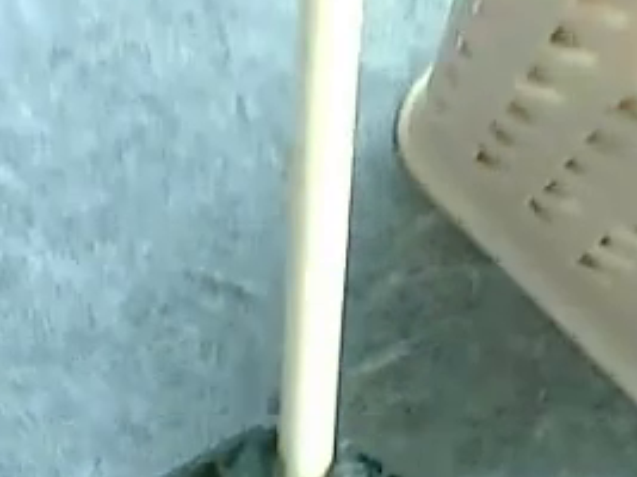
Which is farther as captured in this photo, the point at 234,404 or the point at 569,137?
the point at 234,404

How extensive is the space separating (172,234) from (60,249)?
2.6 cm

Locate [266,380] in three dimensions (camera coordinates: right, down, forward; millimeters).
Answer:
(-12, 33, 253)

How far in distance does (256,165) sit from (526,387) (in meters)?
0.085

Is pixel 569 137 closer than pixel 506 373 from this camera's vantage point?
Yes

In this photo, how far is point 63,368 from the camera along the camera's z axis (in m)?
0.250

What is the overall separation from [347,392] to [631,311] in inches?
2.70

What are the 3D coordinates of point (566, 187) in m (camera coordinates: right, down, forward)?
(0.049, -0.010, 0.211)

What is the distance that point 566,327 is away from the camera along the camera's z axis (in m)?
0.258

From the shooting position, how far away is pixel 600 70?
0.169 meters

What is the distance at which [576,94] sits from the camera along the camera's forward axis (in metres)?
0.181

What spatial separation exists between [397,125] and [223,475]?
0.160 meters

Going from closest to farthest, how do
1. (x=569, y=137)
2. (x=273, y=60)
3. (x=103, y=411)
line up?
1. (x=569, y=137)
2. (x=103, y=411)
3. (x=273, y=60)

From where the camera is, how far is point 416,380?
10.04 inches

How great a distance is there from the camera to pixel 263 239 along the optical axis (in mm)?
260

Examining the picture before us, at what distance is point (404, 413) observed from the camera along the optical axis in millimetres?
253

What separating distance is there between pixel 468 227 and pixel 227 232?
0.059 metres

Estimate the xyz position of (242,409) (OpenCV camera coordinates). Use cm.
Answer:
(-1.8, 4.0, 25.1)

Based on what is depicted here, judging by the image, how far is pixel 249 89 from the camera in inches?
10.56

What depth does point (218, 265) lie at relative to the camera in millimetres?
258

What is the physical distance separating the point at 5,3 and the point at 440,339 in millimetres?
134

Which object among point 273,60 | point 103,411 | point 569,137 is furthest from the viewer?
point 273,60
